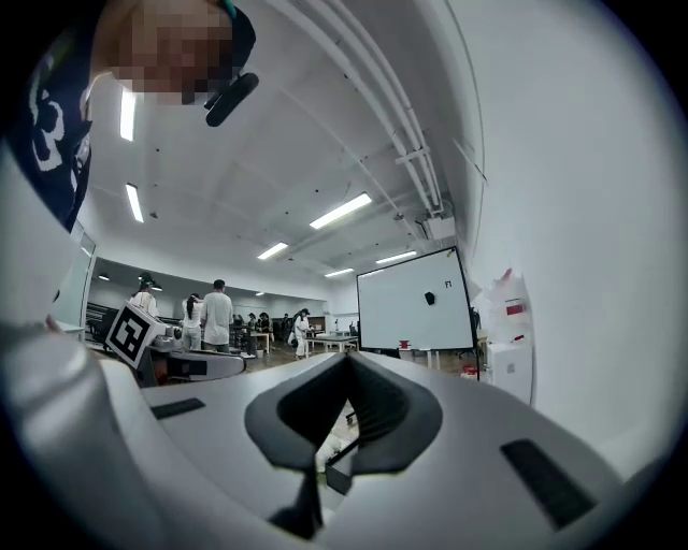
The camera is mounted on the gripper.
1. I need to know which is nearer the camera, the spot at pixel x=420, y=210 or the spot at pixel x=242, y=227.
The spot at pixel x=420, y=210
2. Depth to the spot at pixel x=402, y=319, please. No need to be exact.
5 ft
3. Is the spot at pixel x=341, y=323 further away from the camera than the spot at pixel x=230, y=159?
Yep
4. Which is at less depth: the spot at pixel x=239, y=273 or the spot at pixel x=227, y=315?
The spot at pixel x=227, y=315
